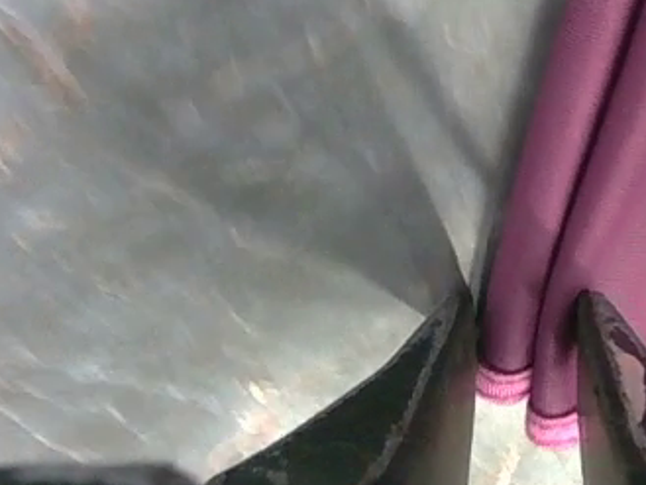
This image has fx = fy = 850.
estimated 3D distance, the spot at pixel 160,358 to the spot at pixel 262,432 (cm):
2.6
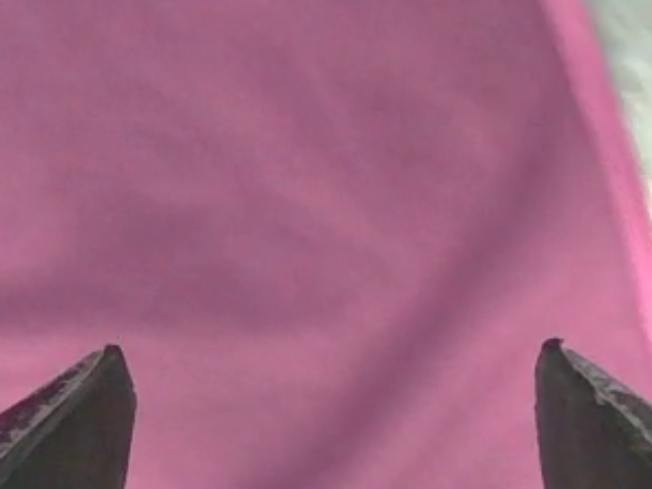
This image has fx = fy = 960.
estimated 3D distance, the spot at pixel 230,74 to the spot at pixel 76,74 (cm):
3.9
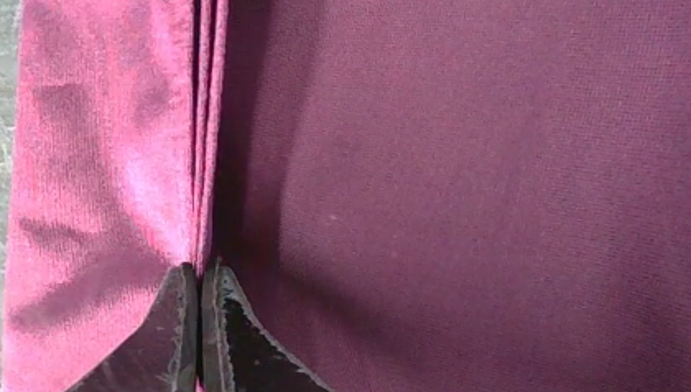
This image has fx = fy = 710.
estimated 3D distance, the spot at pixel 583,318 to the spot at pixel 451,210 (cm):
2.9
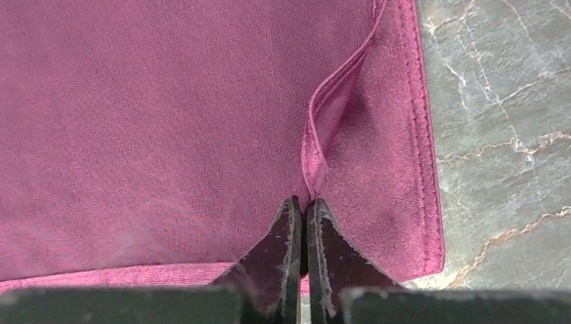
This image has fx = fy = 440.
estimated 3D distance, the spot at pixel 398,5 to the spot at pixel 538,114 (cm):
6.4
